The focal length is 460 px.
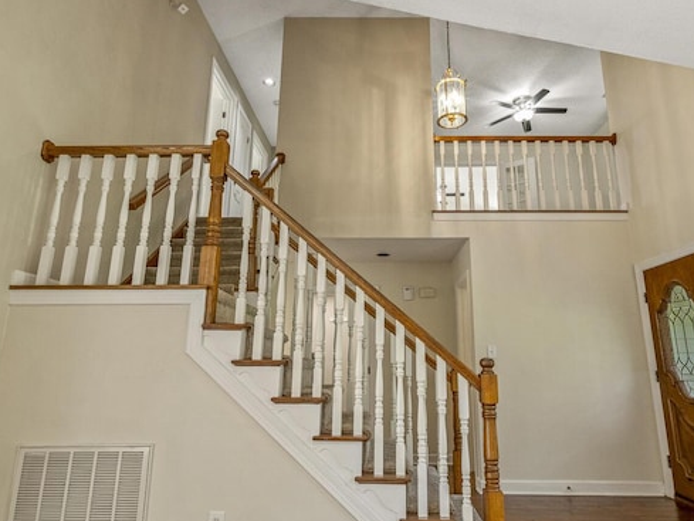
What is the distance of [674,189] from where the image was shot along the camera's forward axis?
12.3 ft

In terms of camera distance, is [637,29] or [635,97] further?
[635,97]

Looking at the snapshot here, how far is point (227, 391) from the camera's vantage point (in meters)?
2.49

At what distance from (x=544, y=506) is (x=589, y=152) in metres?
3.55

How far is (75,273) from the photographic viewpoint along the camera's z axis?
307 centimetres

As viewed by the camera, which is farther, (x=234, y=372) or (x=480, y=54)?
(x=480, y=54)

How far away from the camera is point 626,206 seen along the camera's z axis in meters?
4.50

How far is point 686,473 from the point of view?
3.69 meters

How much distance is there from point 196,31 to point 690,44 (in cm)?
465

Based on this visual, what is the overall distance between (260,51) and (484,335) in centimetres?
461

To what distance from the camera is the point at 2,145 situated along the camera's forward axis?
2522 mm

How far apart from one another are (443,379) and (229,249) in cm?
252

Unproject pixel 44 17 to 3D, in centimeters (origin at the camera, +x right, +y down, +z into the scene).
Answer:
(-183, -148, 284)

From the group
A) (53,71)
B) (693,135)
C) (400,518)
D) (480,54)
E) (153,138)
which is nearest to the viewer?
(400,518)

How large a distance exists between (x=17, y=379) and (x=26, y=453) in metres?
0.38

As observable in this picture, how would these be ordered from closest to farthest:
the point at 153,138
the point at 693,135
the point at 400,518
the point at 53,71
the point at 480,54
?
the point at 400,518 → the point at 53,71 → the point at 693,135 → the point at 153,138 → the point at 480,54

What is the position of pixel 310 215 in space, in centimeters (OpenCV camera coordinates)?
(-39, -49, 493)

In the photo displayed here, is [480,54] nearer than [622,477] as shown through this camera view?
No

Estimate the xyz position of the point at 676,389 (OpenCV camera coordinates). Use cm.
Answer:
(283, 111, 378)

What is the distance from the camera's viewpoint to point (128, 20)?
12.3 ft

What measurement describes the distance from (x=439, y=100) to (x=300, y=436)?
12.4ft

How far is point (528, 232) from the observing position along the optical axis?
4.58m

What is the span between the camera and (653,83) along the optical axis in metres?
4.02
